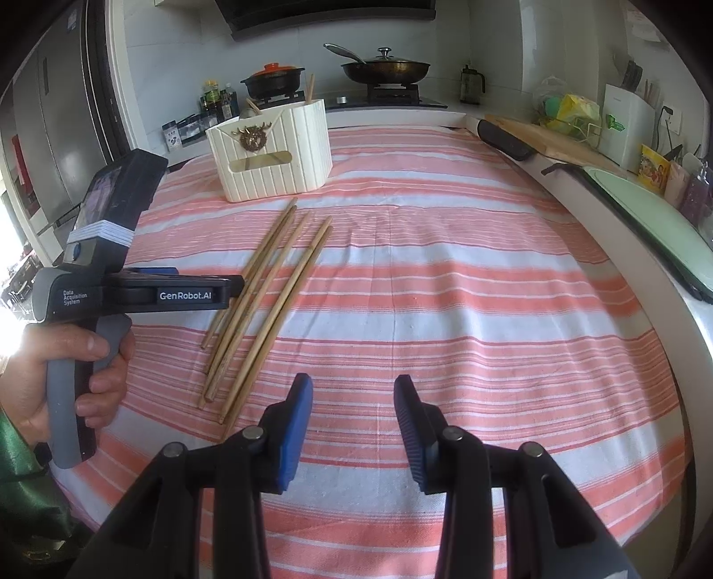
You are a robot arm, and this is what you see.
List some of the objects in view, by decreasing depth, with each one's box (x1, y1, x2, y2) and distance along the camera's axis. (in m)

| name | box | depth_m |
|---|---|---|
| black gas stove | [253, 90, 305, 110] | 0.830 |
| black gas stove | [324, 84, 447, 110] | 0.744 |
| black pot | [241, 63, 304, 100] | 0.701 |
| white basket | [206, 100, 332, 202] | 0.315 |
| wooden chopstick | [219, 217, 332, 423] | 0.218 |
| wooden chopstick | [205, 212, 312, 401] | 0.195 |
| wooden chopstick | [221, 225, 333, 441] | 0.164 |

